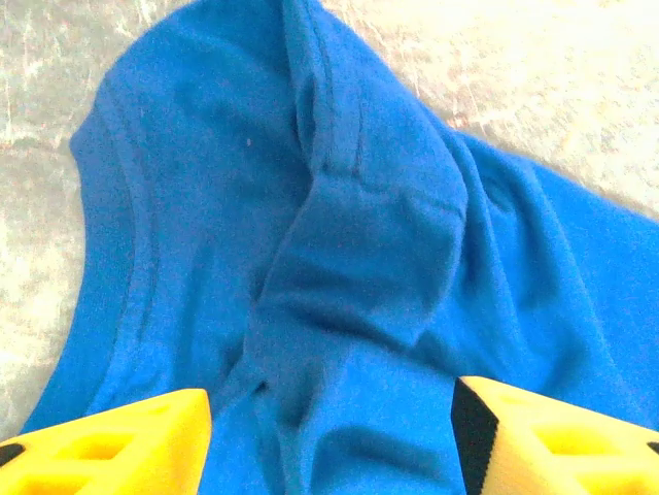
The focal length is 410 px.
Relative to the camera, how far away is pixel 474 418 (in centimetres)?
7.8

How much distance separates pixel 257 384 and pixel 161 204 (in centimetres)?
7.3

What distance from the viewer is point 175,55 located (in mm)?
132

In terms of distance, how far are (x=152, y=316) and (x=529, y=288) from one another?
0.144 m

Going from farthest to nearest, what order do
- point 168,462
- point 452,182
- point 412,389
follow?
point 412,389 → point 452,182 → point 168,462

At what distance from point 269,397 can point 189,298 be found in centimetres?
4.6

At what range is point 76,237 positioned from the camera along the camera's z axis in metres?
0.146

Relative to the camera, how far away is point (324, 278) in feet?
0.464

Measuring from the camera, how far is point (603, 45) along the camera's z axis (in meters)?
0.175

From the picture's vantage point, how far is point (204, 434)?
0.286 feet

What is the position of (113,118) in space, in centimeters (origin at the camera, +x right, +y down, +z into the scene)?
(-6.9, -4.3, 13.2)

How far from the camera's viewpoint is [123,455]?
0.202 feet

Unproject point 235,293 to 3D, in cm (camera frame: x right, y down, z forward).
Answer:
(-3.4, 1.7, 15.2)

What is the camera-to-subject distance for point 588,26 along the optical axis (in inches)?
6.78

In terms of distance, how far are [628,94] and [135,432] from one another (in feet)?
0.740

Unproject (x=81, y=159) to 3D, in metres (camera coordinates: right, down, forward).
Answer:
(-0.082, -0.030, 0.136)

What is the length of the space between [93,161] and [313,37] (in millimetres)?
84

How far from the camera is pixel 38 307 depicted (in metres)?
0.146

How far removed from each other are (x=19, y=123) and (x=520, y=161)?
0.181m

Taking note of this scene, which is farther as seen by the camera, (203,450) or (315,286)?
(315,286)

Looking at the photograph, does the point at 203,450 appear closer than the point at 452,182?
Yes

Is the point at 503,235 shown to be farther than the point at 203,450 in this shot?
Yes

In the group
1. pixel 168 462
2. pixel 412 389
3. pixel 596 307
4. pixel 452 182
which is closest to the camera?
pixel 168 462
